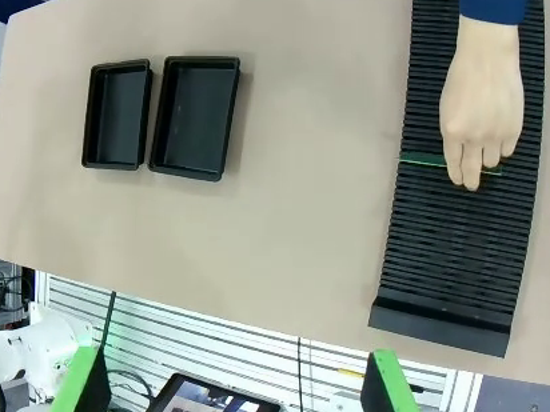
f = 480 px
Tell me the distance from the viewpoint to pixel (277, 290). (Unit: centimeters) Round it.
69 cm.
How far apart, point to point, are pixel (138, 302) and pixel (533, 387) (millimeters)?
1209 mm.
